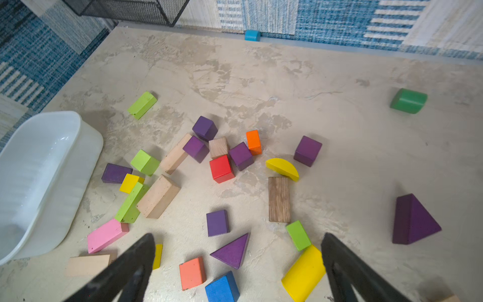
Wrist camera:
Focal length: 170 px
### What horizontal-and-vertical displacement aligns the gripper with the purple triangular block at [230, 254]? A rough figure will do.
12 mm to the left, then 123 mm down.

### Which is the closer one to the gripper tips, the purple cube at [309, 147] or the purple brick at [205, 129]?
The purple cube.

### gripper pushed 100 mm where it points... still short of the purple triangular block at [230, 254]?
No.

